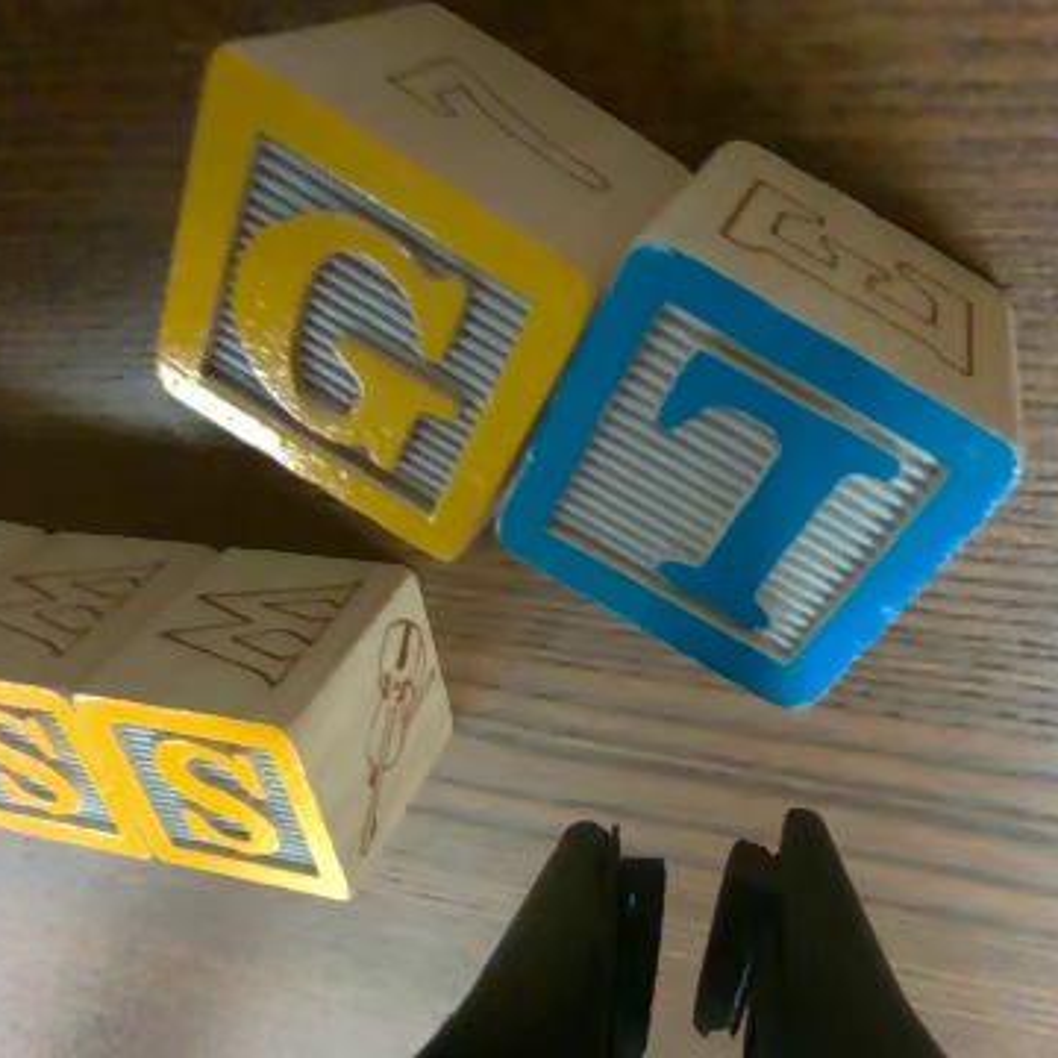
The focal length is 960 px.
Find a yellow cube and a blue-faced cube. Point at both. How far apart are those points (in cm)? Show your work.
Yellow cube: at (421, 195), depth ≈ 6.3 cm
Blue-faced cube: at (774, 456), depth ≈ 6.7 cm
Difference across the image ≈ 2.9 cm
Depth difference = 6.7 − 6.3 = 0.4 cm
Straight-line distance = √(difference across the image² + depth difference²) = √(2.9² + 0.4²) = 2.9 cm
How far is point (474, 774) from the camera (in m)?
0.14
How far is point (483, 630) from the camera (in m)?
0.13
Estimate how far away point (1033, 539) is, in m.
0.10
